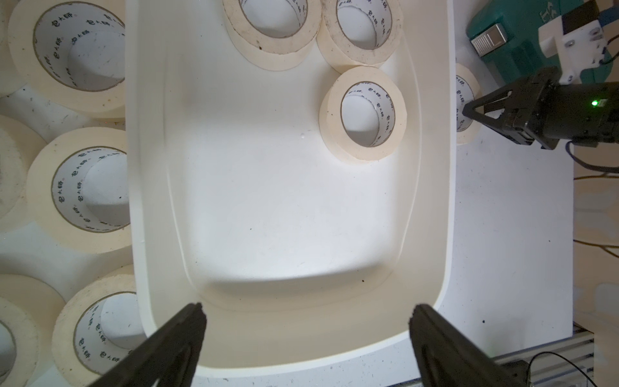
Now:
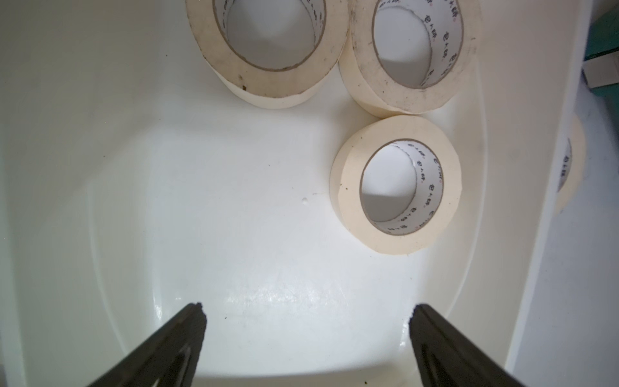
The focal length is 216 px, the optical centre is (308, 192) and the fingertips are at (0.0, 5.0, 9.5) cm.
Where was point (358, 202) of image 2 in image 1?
[341, 124]
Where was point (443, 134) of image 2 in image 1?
[389, 79]
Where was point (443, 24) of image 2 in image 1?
[380, 14]
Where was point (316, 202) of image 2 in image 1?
[311, 136]
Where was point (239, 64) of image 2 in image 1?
[256, 33]
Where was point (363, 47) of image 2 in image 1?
[332, 24]
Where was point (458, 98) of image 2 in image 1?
[396, 59]
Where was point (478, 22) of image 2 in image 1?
[400, 10]
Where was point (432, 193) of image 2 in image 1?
[389, 121]
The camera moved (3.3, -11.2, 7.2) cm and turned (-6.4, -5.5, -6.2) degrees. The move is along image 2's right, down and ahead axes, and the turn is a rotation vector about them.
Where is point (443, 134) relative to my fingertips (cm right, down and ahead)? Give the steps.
Same point in image 1: (389, 79)
Lens distortion: small, but non-square pixels can throw off triangulation
Depth by eye ≈ 19.1 cm
Right of the camera ≈ 11.9 cm
Down from the camera ≈ -4.8 cm
Offset = (right, down, depth) - fingertips = (11.9, -4.8, 19.1) - (0.0, 5.0, 9.5) = (11.9, -9.8, 9.6) cm
Between the fingers? no
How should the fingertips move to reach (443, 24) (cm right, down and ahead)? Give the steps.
Same point in image 1: (380, 14)
Lens distortion: small, but non-square pixels can throw off triangulation
Depth by eye ≈ 19.3 cm
Right of the camera ≈ 12.1 cm
Down from the camera ≈ -14.0 cm
Offset = (right, down, depth) - fingertips = (12.1, -14.0, 19.3) - (0.0, 5.0, 9.5) = (12.1, -19.0, 9.8) cm
Between the fingers? no
